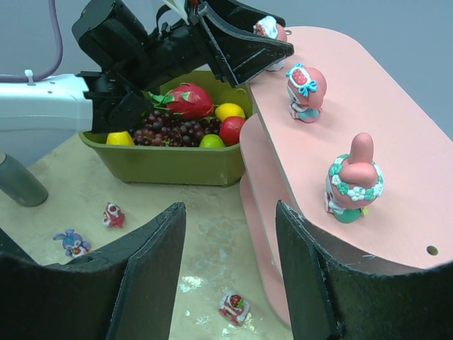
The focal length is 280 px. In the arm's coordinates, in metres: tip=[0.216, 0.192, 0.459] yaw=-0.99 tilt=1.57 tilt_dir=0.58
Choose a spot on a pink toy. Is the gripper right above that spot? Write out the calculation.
Pink toy: at (307, 84)
Going straight down, the gripper lands at: (232, 271)
Error right in the picture ≈ 0.075 m
Error up in the picture ≈ 0.161 m
Picture right, in the arm's axes = (cos(yaw), sin(yaw)) = (cos(-0.99), sin(-0.99)) = (0.549, -0.836)
Picture up, in the arm's axes = (-sin(yaw), cos(yaw)) = (0.836, 0.549)
Move = error right × picture right + error up × picture up = 0.075 × (0.549, -0.836) + 0.161 × (0.836, 0.549) = (0.176, 0.026) m
Goal = tip + move = (0.216, 0.192) + (0.176, 0.026) = (0.392, 0.218) m
Length of the move = √(0.176² + 0.026²) = 0.178 m
Lined up (within 0.02 m)? 0.178 ≥ 0.02, so no
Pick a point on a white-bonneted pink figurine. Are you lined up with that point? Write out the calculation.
White-bonneted pink figurine: at (266, 27)
Going straight down, the gripper lands at: (232, 271)
Error right in the picture ≈ 0.042 m
Error up in the picture ≈ 0.272 m
Picture right, in the arm's axes = (cos(yaw), sin(yaw)) = (cos(-0.99), sin(-0.99)) = (0.549, -0.836)
Picture up, in the arm's axes = (-sin(yaw), cos(yaw)) = (0.836, 0.549)
Move = error right × picture right + error up × picture up = 0.042 × (0.549, -0.836) + 0.272 × (0.836, 0.549) = (0.250, 0.114) m
Goal = tip + move = (0.216, 0.192) + (0.250, 0.114) = (0.466, 0.306) m
Length of the move = √(0.250² + 0.114²) = 0.275 m
Lined up (within 0.02 m)? 0.275 ≥ 0.02, so no
